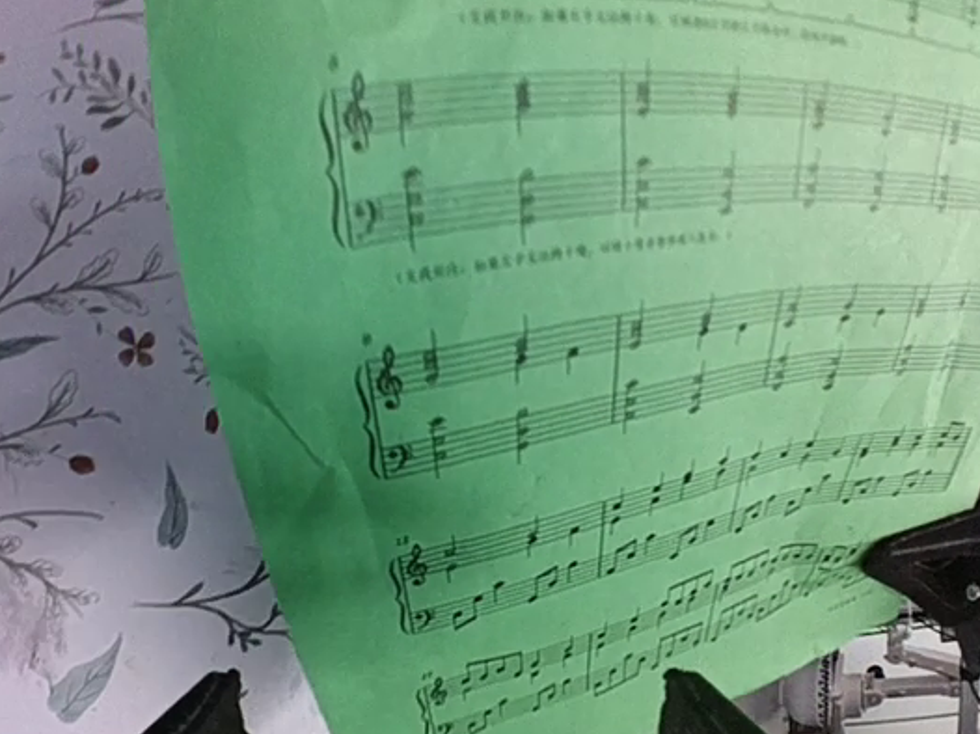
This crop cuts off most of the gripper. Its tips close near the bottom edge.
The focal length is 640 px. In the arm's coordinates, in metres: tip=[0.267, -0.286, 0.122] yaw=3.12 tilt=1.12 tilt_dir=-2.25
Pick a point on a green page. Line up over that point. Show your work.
Green page: at (615, 271)
Spot straight below the gripper: (140, 645)
Offset right in the picture ≈ 0.007 m
Offset up in the picture ≈ 0.072 m
Picture right, in the arm's axes = (cos(yaw), sin(yaw)) = (cos(3.12), sin(3.12)) = (-1.000, 0.022)
Picture up, in the arm's axes = (-sin(yaw), cos(yaw)) = (-0.022, -1.000)
Move = offset right * picture right + offset up * picture up = 0.007 * (-1.000, 0.022) + 0.072 * (-0.022, -1.000) = (-0.009, -0.072) m
Target = tip + move = (0.267, -0.286) + (-0.009, -0.072) = (0.258, -0.358) m
Distance to move = sqrt((-0.009)^2 + (-0.072)^2) = 0.073 m
Lined up before the move (within 0.02 m)? 0.073 >= 0.02, so no
